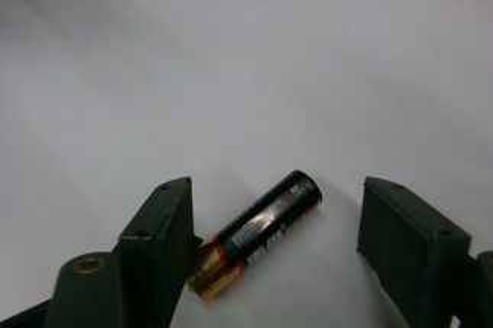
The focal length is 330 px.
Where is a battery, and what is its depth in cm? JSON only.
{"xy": [255, 234], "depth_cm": 10.1}
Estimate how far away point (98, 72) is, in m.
0.155
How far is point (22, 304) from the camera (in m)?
0.109
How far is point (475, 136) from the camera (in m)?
0.118
